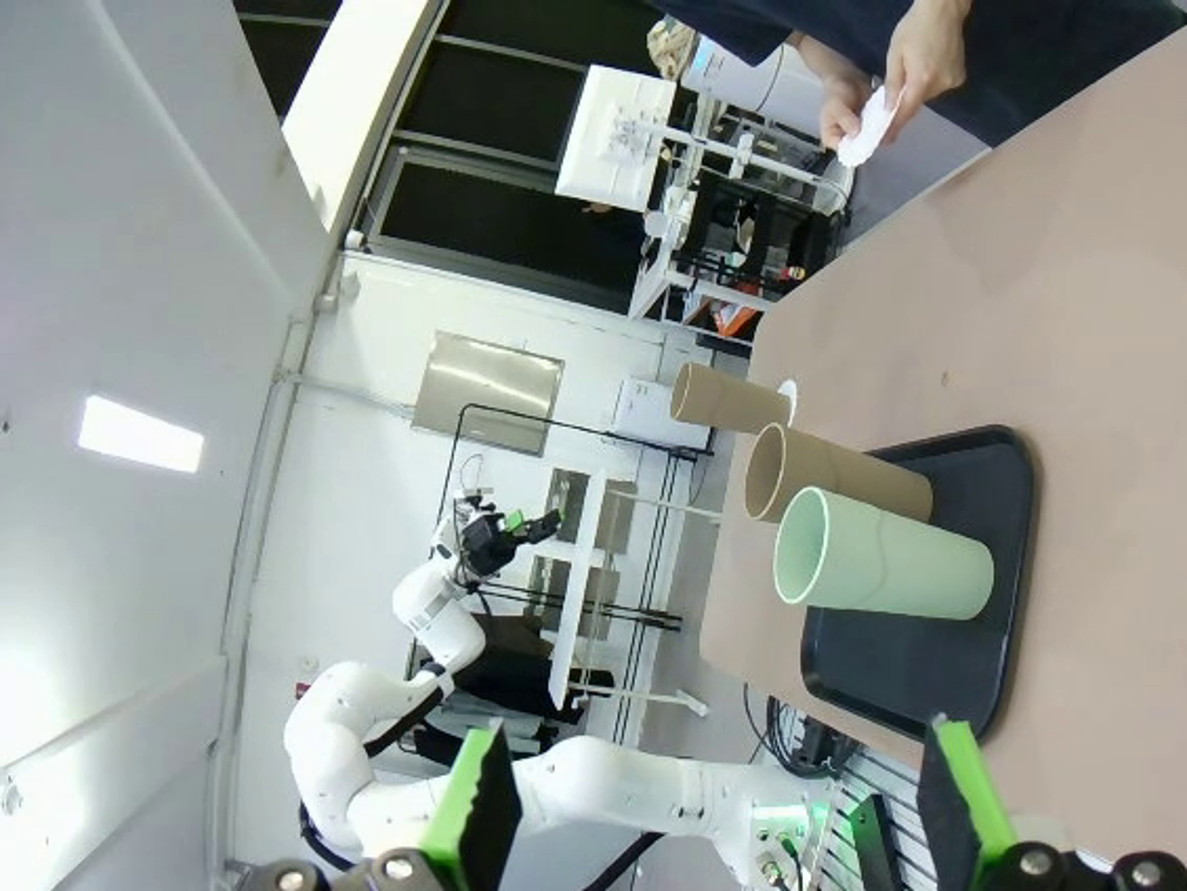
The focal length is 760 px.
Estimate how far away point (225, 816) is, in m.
3.679
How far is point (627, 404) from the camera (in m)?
4.519
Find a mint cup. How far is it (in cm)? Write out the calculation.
Position in the image: (847, 555)
Opposite edges: (879, 609), (889, 513)
Span in pixels = sqrt((889 - 879)^2 + (609 - 513)^2) = 97 px
Actual span: about 7.1 cm
Distance from the camera = focal length * actual span / span in pixels = 760 * 7.1 / 97 = 55.6 cm
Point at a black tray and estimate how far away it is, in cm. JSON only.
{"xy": [898, 671], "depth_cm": 66.6}
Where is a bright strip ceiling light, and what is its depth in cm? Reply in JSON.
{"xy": [114, 429], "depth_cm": 215.9}
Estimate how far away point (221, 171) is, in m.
2.423
